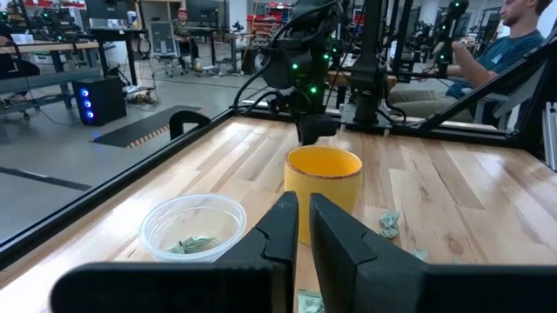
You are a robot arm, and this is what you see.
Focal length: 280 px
Input: What's the along-axis gap between the gripper tips and the cup at <322, 168>? Answer in centimeters. Digits only.
Output: 22.8
Input: Does the cup at <322, 168> appear on the left or right relative to the tool tip?
Output: right
